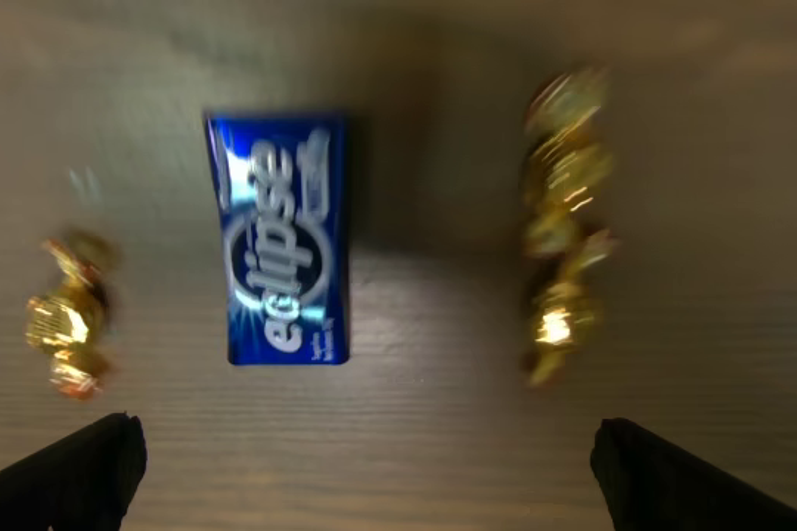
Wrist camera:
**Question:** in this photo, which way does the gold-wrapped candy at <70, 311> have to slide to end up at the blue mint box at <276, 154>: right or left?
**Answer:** right

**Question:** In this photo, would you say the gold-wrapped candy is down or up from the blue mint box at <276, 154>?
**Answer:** down

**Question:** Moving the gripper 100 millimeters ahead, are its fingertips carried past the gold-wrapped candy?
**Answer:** Yep

